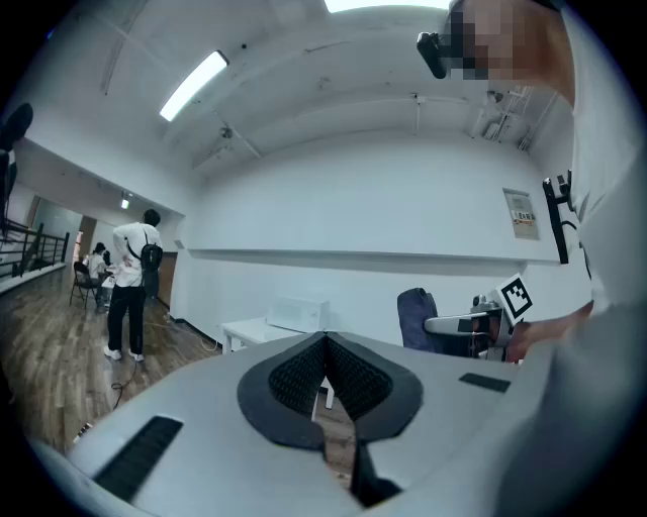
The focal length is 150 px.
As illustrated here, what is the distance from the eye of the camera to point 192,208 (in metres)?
2.521

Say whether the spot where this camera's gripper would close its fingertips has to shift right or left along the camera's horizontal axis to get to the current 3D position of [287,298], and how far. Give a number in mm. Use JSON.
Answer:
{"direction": "left", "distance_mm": 306}

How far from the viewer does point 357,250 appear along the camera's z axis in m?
1.355

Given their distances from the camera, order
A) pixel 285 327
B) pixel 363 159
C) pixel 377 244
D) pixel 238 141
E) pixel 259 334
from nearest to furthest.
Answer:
pixel 259 334
pixel 285 327
pixel 377 244
pixel 363 159
pixel 238 141

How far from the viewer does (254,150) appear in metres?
2.025

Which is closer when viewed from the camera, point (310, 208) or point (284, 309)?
point (284, 309)

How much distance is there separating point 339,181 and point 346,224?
1.795 feet

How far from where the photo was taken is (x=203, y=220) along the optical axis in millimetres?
2388

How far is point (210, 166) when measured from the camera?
7.722 feet

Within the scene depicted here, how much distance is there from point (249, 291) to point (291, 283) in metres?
0.664

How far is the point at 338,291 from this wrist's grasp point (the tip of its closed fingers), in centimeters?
141.6

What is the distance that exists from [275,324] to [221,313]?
55.54 inches

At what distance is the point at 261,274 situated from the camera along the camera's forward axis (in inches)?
72.94

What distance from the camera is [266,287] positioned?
5.842 ft

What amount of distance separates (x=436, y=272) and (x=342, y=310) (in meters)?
0.964

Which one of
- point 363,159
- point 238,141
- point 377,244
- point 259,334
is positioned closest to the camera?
point 259,334

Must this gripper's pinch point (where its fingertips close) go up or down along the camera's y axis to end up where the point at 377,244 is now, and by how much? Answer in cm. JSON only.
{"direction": "up", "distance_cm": 16.1}

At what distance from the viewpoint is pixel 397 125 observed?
1.461 m

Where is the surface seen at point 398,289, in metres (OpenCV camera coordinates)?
(0.684, 0.299, 1.309)

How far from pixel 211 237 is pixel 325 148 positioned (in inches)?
86.45

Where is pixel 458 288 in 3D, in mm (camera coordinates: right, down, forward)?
(1224, 288, 1119)

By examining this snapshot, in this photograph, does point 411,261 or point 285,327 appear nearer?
point 285,327

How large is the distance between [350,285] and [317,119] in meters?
2.073

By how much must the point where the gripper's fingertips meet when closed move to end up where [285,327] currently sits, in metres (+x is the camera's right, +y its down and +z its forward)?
(-0.322, 0.520, 1.038)

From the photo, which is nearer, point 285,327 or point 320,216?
point 285,327

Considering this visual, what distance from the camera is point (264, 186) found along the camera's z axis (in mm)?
1970

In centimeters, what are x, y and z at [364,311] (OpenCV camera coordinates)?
(37.6, 51.6, 136.8)
